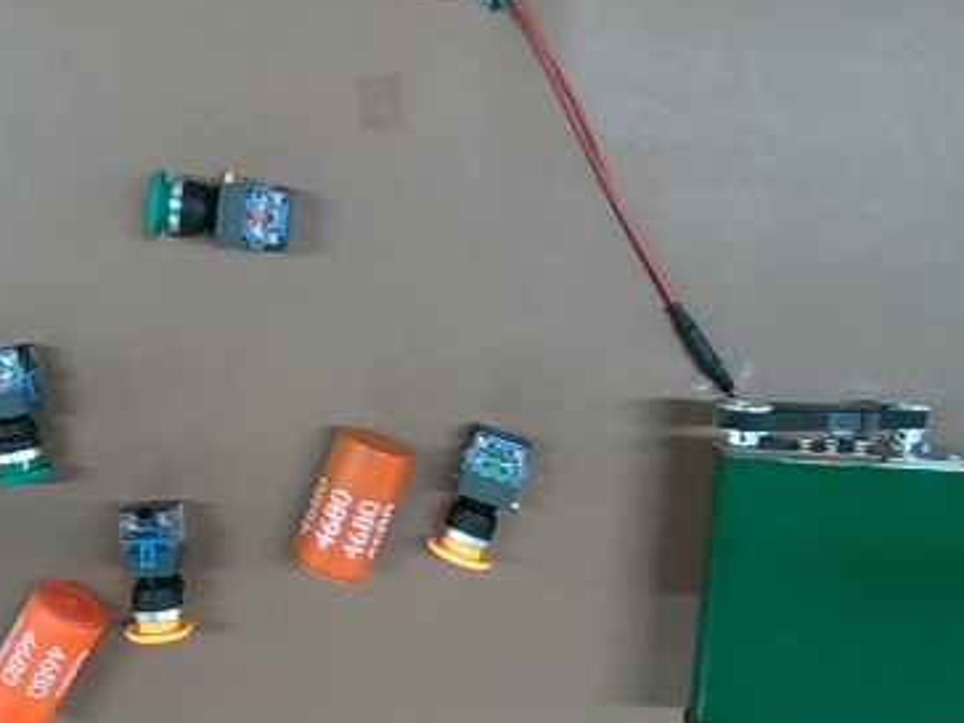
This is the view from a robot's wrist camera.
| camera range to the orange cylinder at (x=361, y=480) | 56.5 cm |
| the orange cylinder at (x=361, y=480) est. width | 4.4 cm |
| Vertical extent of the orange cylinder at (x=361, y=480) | 4.2 cm |
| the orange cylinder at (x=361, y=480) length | 8.4 cm |
